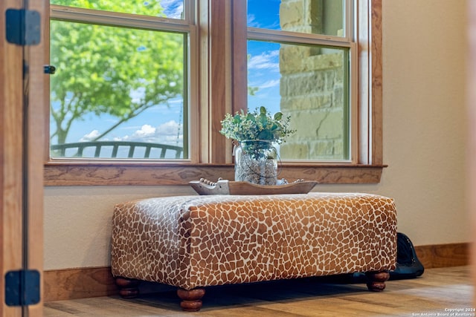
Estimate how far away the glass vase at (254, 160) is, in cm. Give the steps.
Endpoints: (256, 140), (256, 184)
True span ~ 23.3 cm
Span in pixels = 184 - 140 = 44 px
Focal length ~ 700 px
Depth = focal length * true span / span in pixels = 700 * 23.3 / 44 = 370.7 cm
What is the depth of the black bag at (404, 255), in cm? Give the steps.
Endpoints: (402, 232), (402, 279)
True span ~ 29.2 cm
Span in pixels = 279 - 232 = 47 px
Depth = focal length * true span / span in pixels = 700 * 29.2 / 47 = 434.9 cm
